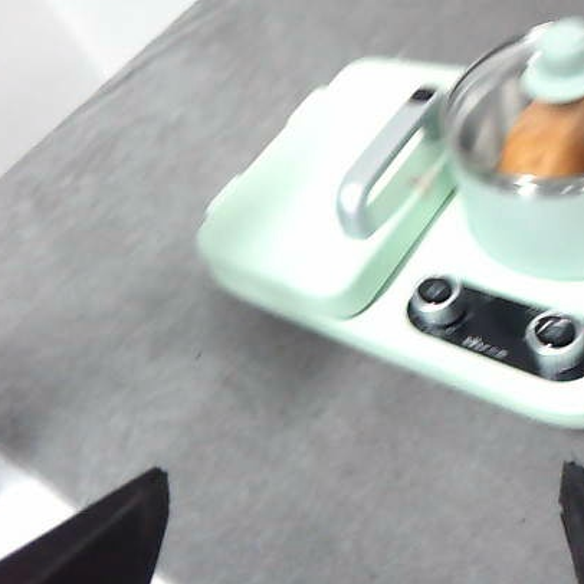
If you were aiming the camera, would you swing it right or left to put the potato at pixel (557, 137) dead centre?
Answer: right
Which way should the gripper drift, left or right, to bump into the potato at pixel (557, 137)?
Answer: right
